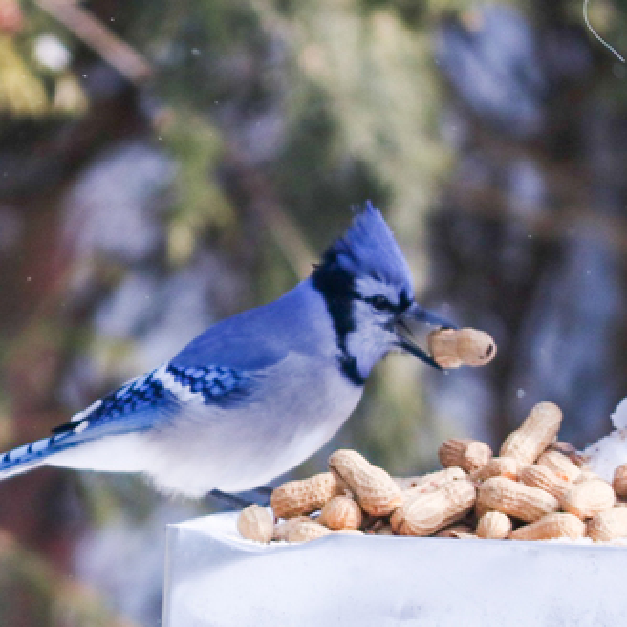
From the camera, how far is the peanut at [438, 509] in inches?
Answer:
Around 25.9 inches.
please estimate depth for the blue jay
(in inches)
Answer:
Approximately 30.9 inches.
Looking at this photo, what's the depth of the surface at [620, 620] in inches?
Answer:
The depth is 23.3 inches.
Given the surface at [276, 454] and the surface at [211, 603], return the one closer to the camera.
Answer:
The surface at [211, 603] sits closer.
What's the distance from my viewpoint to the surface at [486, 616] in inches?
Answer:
Roughly 23.9 inches.
